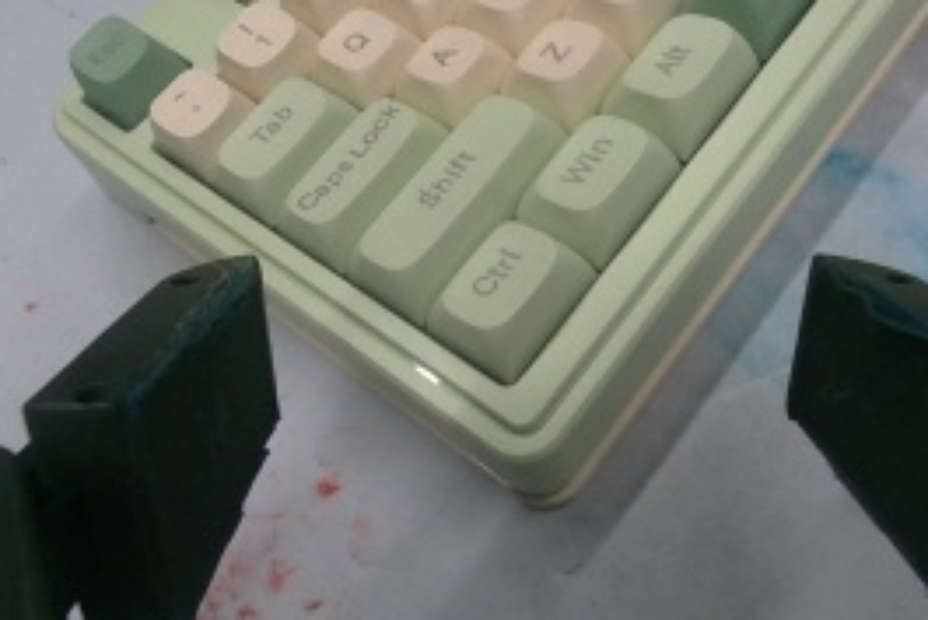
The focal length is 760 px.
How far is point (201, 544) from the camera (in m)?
0.084
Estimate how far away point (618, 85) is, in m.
0.126
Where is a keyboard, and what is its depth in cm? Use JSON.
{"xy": [502, 127], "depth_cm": 12.6}
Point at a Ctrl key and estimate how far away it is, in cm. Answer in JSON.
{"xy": [523, 281], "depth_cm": 11.3}
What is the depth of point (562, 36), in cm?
13.1
